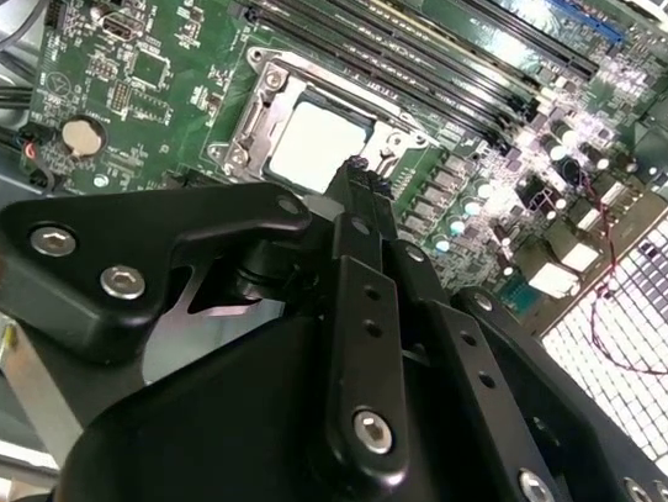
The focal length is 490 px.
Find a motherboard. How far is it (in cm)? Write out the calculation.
Position in the image: (492, 68)
Edges: (33, 123), (646, 123)
Apparent size = 646 - 33 = 613 px
Physical size ~ 32.0 cm
Depth = focal length * physical size / apparent size = 490 * 32.0 / 613 = 25.6 cm
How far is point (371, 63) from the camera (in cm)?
23.6
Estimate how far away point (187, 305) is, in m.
0.100
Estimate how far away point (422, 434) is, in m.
0.075
